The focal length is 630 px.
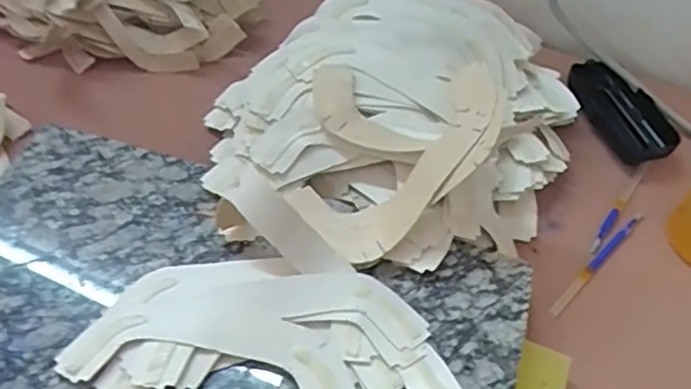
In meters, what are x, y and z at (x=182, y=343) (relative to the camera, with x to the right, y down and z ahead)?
(-0.091, 0.083, 0.353)

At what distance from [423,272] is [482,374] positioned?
70 millimetres

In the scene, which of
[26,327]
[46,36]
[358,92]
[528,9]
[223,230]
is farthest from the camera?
[528,9]

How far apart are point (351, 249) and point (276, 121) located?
0.110 meters

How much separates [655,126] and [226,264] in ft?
1.235

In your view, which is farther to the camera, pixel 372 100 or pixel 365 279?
pixel 372 100

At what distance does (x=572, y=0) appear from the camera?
0.527 m

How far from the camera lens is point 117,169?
0.439 metres

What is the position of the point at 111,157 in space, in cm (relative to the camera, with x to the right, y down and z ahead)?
(-16.4, -2.6, 44.3)

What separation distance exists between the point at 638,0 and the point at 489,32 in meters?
0.126

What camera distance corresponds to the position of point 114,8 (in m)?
0.556

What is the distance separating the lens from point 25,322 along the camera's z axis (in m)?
0.363

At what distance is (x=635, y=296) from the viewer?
44.1 cm

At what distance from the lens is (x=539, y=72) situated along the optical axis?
0.542 meters

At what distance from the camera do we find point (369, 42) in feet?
1.469

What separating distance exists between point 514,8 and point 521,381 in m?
0.443

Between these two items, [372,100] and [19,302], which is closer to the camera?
[19,302]

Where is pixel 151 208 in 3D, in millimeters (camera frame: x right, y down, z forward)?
(-129, 9, 420)

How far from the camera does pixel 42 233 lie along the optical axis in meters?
0.404

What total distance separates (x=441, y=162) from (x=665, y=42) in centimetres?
29.8

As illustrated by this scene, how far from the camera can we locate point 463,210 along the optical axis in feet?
1.389

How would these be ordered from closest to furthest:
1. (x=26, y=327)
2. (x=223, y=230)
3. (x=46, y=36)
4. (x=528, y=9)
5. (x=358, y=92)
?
(x=26, y=327)
(x=223, y=230)
(x=358, y=92)
(x=46, y=36)
(x=528, y=9)
